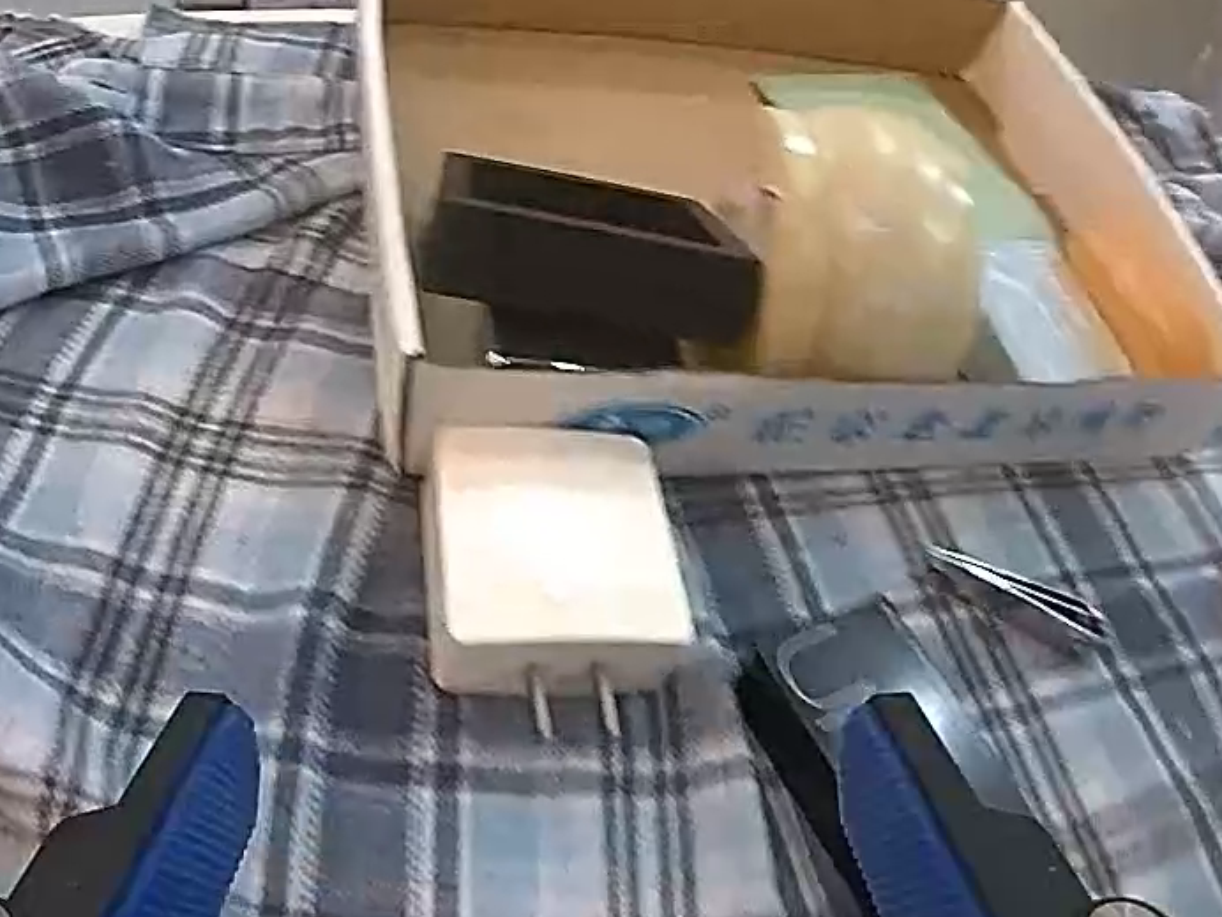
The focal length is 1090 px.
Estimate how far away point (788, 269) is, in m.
0.212
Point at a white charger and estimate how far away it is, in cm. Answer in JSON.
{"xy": [555, 585], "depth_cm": 19.4}
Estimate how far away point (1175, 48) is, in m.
1.283
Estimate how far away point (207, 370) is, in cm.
23.9
